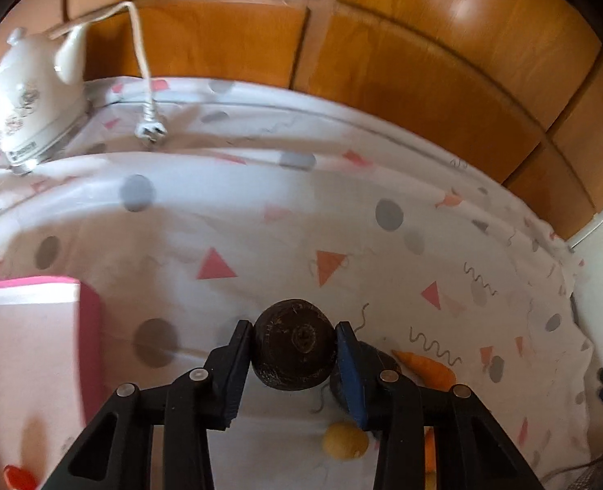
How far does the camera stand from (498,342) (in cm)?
19.0

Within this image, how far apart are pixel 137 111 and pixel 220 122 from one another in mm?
120

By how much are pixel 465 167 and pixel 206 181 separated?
0.346 m

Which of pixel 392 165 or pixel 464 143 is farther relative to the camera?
pixel 464 143

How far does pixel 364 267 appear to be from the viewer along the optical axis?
0.192 meters

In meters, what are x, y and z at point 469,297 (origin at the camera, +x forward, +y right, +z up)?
(0.208, 0.171, -0.050)

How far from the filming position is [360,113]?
0.883 ft

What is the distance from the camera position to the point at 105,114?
217 mm

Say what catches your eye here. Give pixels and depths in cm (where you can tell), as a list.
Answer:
- carrot (429, 367): 14.9 cm
- pink box (34, 344)
- dark round fruit (293, 344): 9.7 cm
- white cloth (254, 222): 18.5 cm
- small yellow fruit (346, 442): 10.4 cm
- white kettle (30, 100)

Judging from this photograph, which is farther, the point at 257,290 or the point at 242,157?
the point at 242,157

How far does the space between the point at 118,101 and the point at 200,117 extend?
14.2 cm

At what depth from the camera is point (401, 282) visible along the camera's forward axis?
0.195 meters

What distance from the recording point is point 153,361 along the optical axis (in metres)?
0.116

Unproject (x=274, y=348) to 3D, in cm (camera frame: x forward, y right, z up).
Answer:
(9.5, -1.1, -4.2)

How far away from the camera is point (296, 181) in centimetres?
19.7

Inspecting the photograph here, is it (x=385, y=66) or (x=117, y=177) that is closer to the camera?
(x=117, y=177)

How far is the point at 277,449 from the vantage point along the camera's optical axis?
0.355 ft

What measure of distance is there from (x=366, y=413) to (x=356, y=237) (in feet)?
0.520
